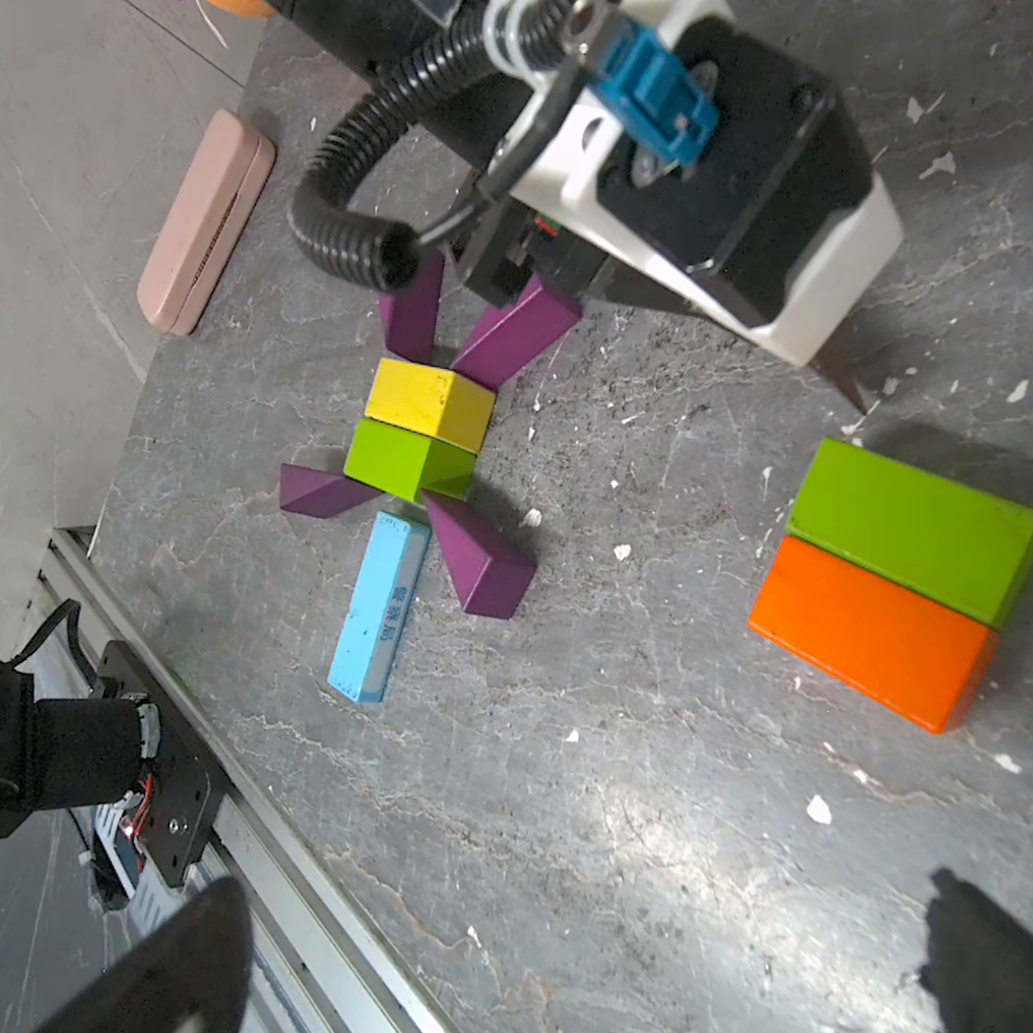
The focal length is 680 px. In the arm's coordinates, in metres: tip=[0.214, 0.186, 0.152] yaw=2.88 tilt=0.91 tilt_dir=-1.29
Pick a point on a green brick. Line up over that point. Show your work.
Green brick: at (952, 541)
Where the gripper would land: (866, 815)
Offset right in the picture ≈ 0.037 m
Offset up in the picture ≈ 0.068 m
Picture right, in the arm's axes = (cos(yaw), sin(yaw)) = (cos(2.88), sin(2.88)) = (-0.966, 0.259)
Picture up, in the arm's axes = (-sin(yaw), cos(yaw)) = (-0.259, -0.966)
Move = offset right * picture right + offset up * picture up = 0.037 * (-0.966, 0.259) + 0.068 * (-0.259, -0.966) = (-0.053, -0.056) m
New position = tip + move = (0.214, 0.186) + (-0.053, -0.056) = (0.161, 0.130) m
Distance to move = sqrt((-0.053)^2 + (-0.056)^2) = 0.077 m
Lined up before moving (within 0.02 m)? 0.077 >= 0.02, so no
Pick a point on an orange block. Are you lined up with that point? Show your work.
Orange block: at (877, 635)
Where the gripper would land: (866, 815)
Offset right in the picture ≈ 0.015 m
Offset up in the picture ≈ 0.047 m
Picture right, in the arm's axes = (cos(yaw), sin(yaw)) = (cos(2.88), sin(2.88)) = (-0.966, 0.259)
Picture up, in the arm's axes = (-sin(yaw), cos(yaw)) = (-0.259, -0.966)
Move = offset right * picture right + offset up * picture up = 0.015 * (-0.966, 0.259) + 0.047 * (-0.259, -0.966) = (-0.027, -0.042) m
New position = tip + move = (0.214, 0.186) + (-0.027, -0.042) = (0.187, 0.144) m
Distance to move = sqrt((-0.027)^2 + (-0.042)^2) = 0.050 m
Lined up (within 0.02 m)? 0.050 >= 0.02, so no
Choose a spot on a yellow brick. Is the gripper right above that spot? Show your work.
Yellow brick: at (430, 402)
Where the gripper would land: (866, 815)
Offset right in the picture ≈ -0.171 m
Offset up in the picture ≈ 0.159 m
Picture right, in the arm's axes = (cos(yaw), sin(yaw)) = (cos(2.88), sin(2.88)) = (-0.966, 0.259)
Picture up, in the arm's axes = (-sin(yaw), cos(yaw)) = (-0.259, -0.966)
Move = offset right * picture right + offset up * picture up = -0.171 * (-0.966, 0.259) + 0.159 * (-0.259, -0.966) = (0.124, -0.198) m
New position = tip + move = (0.214, 0.186) + (0.124, -0.198) = (0.338, -0.012) m
Distance to move = sqrt(0.124^2 + (-0.198)^2) = 0.234 m
Lined up (within 0.02 m)? 0.234 >= 0.02, so no
